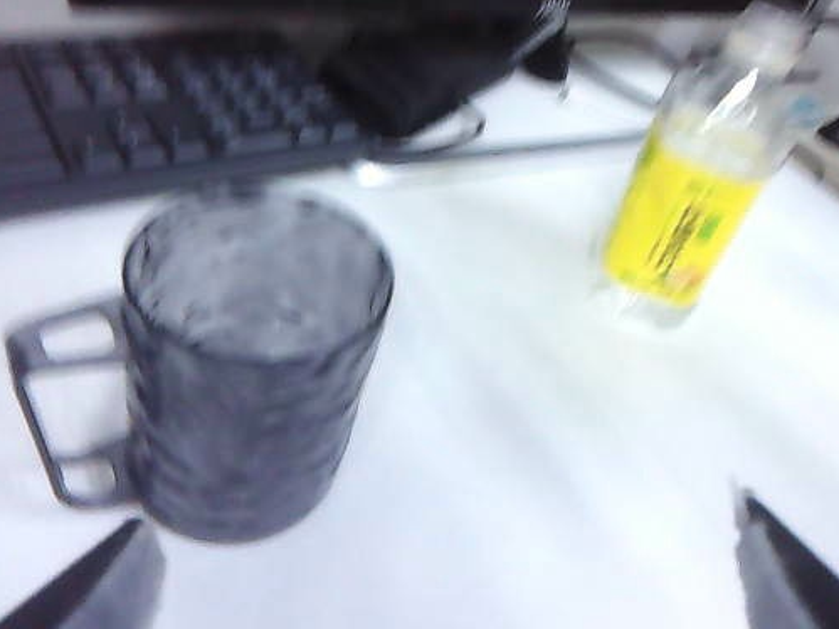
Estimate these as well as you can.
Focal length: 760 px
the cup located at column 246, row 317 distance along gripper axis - 5 in
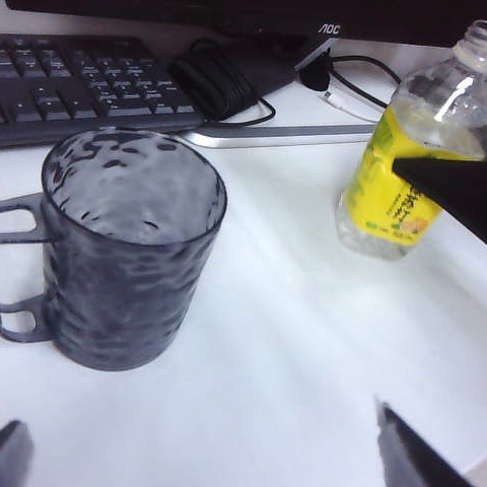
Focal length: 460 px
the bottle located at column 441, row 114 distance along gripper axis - 9 in
